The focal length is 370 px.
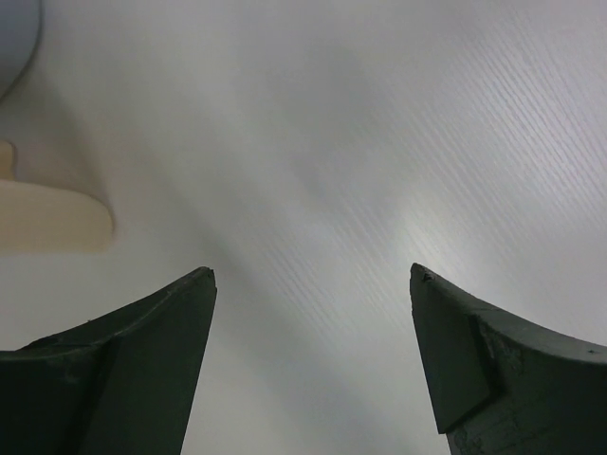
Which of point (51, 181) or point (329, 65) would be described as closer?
point (329, 65)

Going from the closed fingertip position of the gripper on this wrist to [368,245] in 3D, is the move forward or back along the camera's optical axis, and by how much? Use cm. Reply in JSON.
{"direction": "forward", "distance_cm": 9.4}

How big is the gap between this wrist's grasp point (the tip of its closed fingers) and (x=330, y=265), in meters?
0.101

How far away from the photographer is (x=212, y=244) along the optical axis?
0.254m

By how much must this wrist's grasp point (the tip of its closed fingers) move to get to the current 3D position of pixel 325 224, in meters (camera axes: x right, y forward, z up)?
(0.010, 0.094, 0.022)

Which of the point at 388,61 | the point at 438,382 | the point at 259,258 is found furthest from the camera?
the point at 259,258

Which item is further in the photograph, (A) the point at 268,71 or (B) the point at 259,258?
(B) the point at 259,258

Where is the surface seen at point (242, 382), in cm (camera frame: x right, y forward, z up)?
(-4.9, 27.5, -11.5)

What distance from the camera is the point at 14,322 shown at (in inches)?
11.24

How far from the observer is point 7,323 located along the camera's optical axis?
286 millimetres

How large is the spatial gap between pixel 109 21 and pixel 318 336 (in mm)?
246

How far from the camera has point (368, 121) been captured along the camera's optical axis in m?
0.226

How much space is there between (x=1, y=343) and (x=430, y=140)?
1.165 feet

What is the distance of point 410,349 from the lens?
25.6 centimetres

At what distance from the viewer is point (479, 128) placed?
0.220m

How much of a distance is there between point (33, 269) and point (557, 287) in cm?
36.7

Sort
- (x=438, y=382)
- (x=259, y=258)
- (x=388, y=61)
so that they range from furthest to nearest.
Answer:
(x=259, y=258) > (x=388, y=61) > (x=438, y=382)

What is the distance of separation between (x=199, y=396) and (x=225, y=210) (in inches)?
5.81

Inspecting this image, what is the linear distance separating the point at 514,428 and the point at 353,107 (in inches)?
7.52

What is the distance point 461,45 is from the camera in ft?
0.694

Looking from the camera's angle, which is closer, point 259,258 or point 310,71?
point 310,71

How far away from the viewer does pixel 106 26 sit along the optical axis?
0.231 m

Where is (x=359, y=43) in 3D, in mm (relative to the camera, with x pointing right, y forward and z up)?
(30, 217, 109)

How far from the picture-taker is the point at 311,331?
26.1 cm

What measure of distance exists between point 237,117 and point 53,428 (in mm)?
201

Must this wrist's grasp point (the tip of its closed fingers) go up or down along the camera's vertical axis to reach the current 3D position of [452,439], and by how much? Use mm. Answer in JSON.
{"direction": "down", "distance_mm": 40}

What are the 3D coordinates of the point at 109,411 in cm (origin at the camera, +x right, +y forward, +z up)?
(-4.0, 7.3, -3.7)
